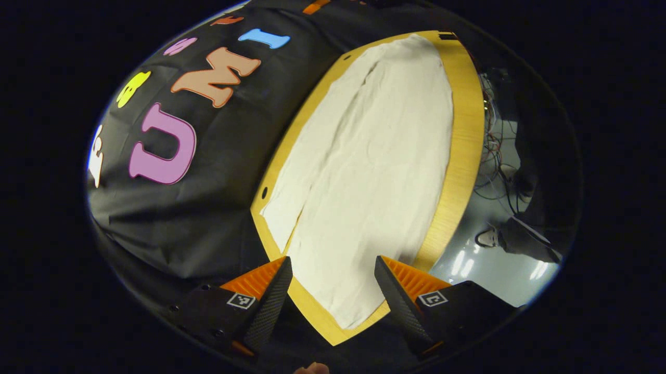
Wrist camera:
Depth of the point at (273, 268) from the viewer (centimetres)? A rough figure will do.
12 centimetres

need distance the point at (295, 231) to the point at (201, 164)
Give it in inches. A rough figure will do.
18 inches

